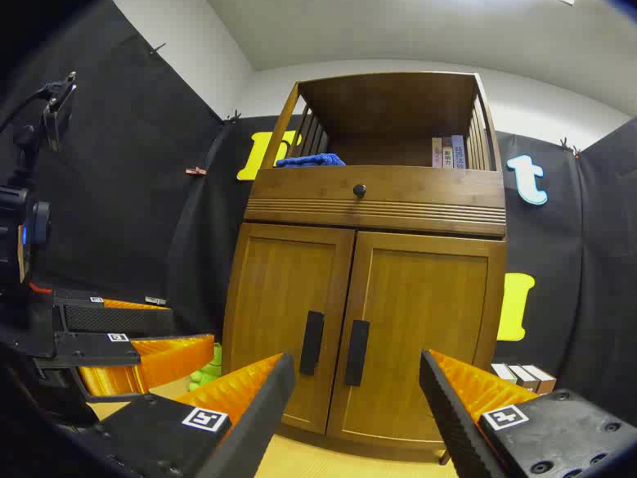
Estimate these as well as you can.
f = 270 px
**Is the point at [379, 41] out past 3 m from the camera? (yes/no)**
No.

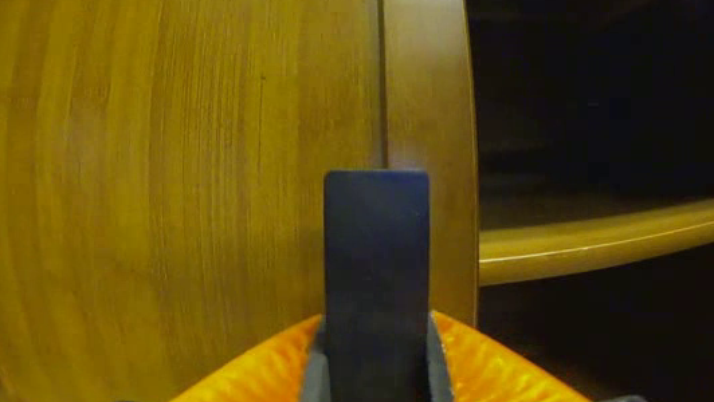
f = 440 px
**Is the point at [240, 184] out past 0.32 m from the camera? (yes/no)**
No.

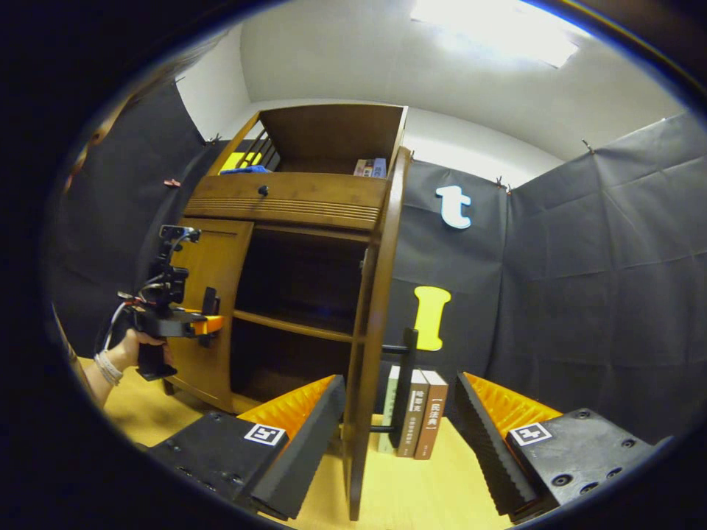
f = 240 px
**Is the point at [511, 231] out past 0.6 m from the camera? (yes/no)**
Yes.

